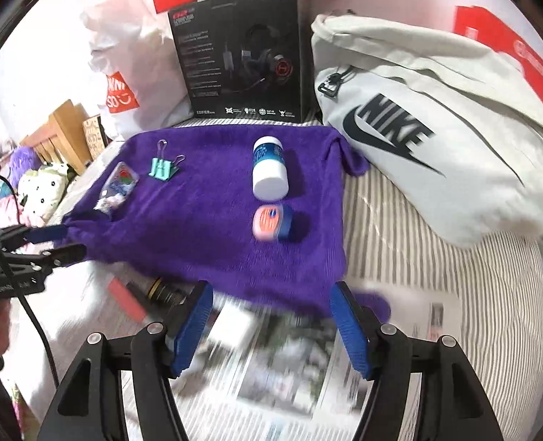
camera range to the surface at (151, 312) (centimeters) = 16.0
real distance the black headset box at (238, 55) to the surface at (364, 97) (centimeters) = 19.6
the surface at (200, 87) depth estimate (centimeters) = 32.6
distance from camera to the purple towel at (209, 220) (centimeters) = 22.6
